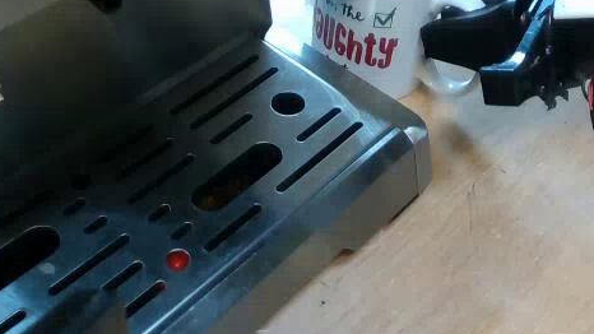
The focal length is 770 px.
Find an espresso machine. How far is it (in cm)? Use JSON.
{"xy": [142, 162], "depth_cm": 38.7}
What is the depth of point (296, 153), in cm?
39.7
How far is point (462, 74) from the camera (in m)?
0.535
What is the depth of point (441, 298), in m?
0.415
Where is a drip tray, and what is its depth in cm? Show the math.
Position in the image: (255, 170)
Edges: (112, 127), (272, 312)
Apparent span = sqrt((272 - 112)^2 + (312 - 127)^2) = 245 px
Physical span: about 12.5 cm
Depth = focal length * physical span / apparent span = 770 * 12.5 / 245 = 39.3 cm
